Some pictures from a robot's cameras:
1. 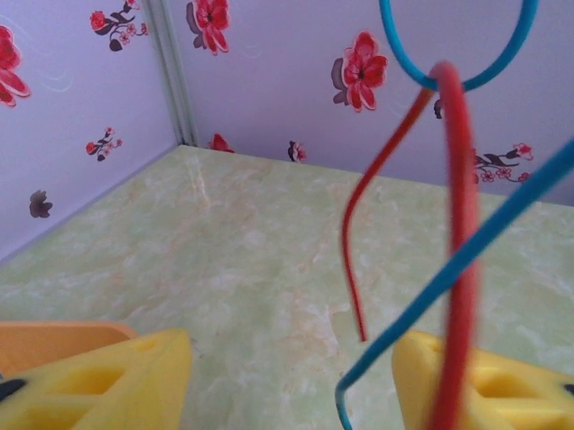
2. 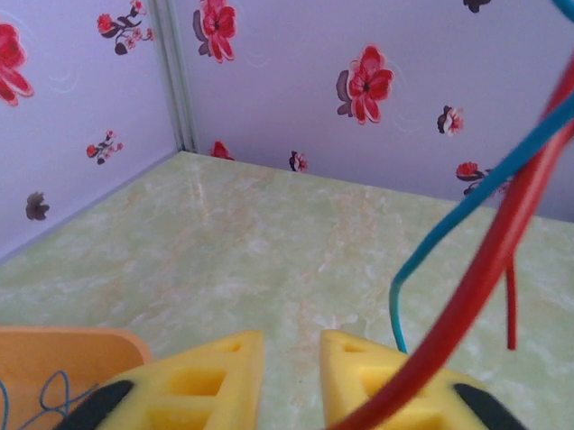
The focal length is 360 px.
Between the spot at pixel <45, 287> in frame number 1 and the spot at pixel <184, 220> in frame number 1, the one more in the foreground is the spot at pixel <45, 287> in frame number 1.
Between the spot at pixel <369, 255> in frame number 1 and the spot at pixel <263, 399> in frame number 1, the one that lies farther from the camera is the spot at pixel <369, 255> in frame number 1.
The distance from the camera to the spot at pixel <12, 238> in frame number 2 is 472 mm.
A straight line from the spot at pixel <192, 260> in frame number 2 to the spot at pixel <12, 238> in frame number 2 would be 261 mm long.
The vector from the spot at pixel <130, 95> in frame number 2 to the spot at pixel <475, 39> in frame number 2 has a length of 537 mm.
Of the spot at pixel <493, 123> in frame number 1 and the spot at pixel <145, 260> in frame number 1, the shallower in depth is the spot at pixel <145, 260> in frame number 1.
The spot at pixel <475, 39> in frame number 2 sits 468 mm from the camera.
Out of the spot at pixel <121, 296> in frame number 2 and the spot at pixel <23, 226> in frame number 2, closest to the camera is the spot at pixel <121, 296> in frame number 2.
